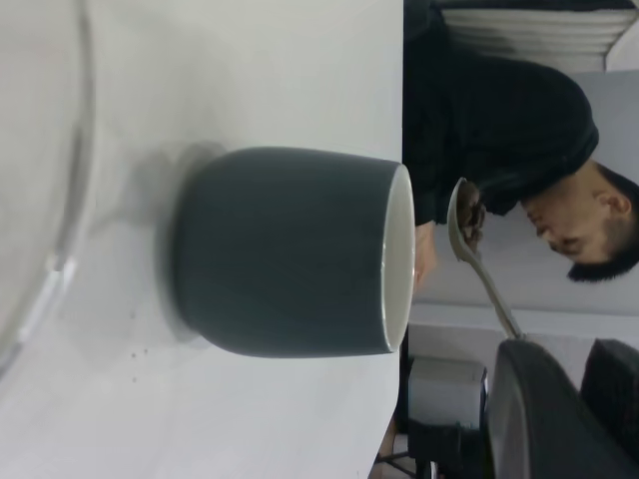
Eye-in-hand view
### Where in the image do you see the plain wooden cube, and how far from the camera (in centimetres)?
not in frame

### I'm wondering how far the grey cup near (290, 249) is from the point at (102, 160). (in centimetres) Leave out the unit.
7.2

